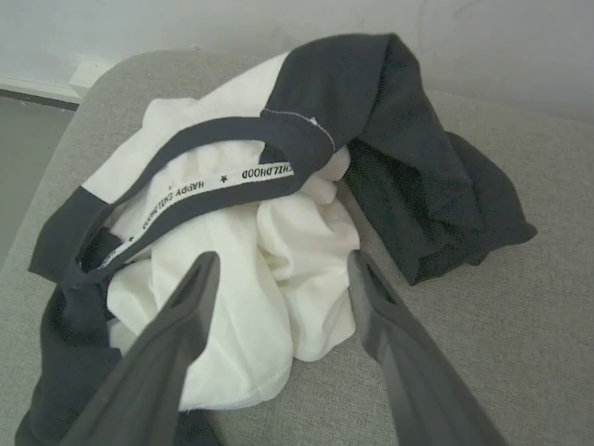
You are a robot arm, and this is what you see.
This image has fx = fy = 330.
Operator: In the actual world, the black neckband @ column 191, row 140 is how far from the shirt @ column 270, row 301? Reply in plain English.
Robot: About 11.4cm apart.
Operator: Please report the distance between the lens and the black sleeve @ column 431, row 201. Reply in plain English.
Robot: 19.9cm.
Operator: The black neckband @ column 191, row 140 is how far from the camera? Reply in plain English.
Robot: Approximately 21.0cm.
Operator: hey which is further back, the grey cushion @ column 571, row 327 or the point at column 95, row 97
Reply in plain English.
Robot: Looks like the point at column 95, row 97.
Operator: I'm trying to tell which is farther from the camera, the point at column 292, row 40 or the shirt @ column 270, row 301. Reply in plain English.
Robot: Farther: the point at column 292, row 40
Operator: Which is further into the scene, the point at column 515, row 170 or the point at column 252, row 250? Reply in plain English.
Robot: Probably the point at column 515, row 170.
